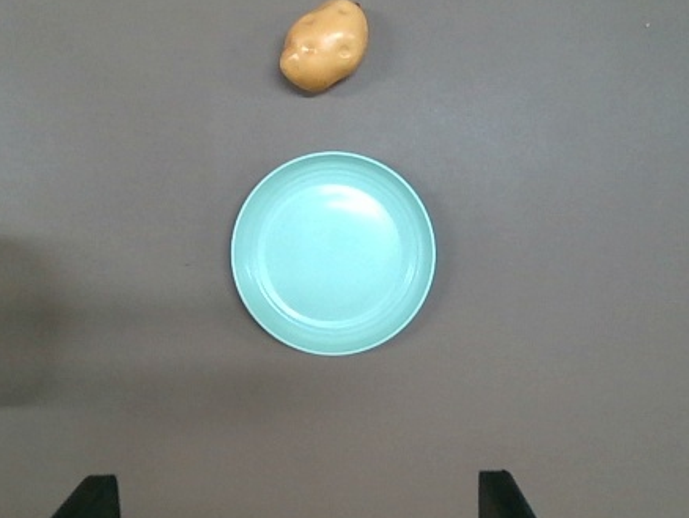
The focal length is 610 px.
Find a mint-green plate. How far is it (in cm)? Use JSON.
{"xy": [332, 252], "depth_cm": 60.4}
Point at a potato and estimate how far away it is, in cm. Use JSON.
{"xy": [326, 46], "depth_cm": 54.8}
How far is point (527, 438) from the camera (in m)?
0.634
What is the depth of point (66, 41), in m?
0.591
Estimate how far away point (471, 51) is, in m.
0.599
